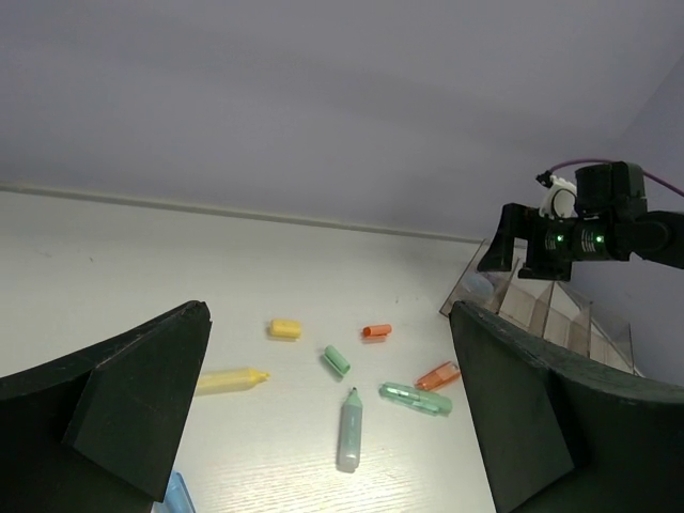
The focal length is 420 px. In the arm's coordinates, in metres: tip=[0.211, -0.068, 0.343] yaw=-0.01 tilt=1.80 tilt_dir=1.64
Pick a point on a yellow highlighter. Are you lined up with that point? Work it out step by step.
Yellow highlighter: at (236, 379)
Where the gripper would land if lowered vertically: below the picture
Offset right in the picture ≈ -0.024 m
Offset up in the picture ≈ 0.194 m
Picture right, in the arm's axes = (cos(yaw), sin(yaw)) = (cos(-0.01), sin(-0.01)) = (1.000, -0.010)
Picture up, in the arm's axes = (-sin(yaw), cos(yaw)) = (0.010, 1.000)
Move = offset right × picture right + offset up × picture up = -0.024 × (1.000, -0.010) + 0.194 × (0.010, 1.000) = (-0.022, 0.194) m
Target = tip + move = (0.211, -0.068) + (-0.022, 0.194) = (0.189, 0.126) m
Distance to move = √((-0.022)² + 0.194²) = 0.195 m
Lined up (within 0.02 m)? 0.195 ≥ 0.02, so no
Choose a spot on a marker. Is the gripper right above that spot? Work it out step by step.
Marker: at (353, 408)
Where the gripper would land if lowered vertically: below the picture
Offset right in the picture ≈ 0.121 m
Offset up in the picture ≈ 0.189 m
Picture right, in the arm's axes = (cos(yaw), sin(yaw)) = (cos(-0.01), sin(-0.01)) = (1.000, -0.010)
Picture up, in the arm's axes = (-sin(yaw), cos(yaw)) = (0.010, 1.000)
Move = offset right × picture right + offset up × picture up = 0.121 × (1.000, -0.010) + 0.189 × (0.010, 1.000) = (0.123, 0.188) m
Target = tip + move = (0.211, -0.068) + (0.123, 0.188) = (0.334, 0.120) m
Distance to move = √(0.123² + 0.188²) = 0.225 m
Lined up (within 0.02 m)? 0.225 ≥ 0.02, so no
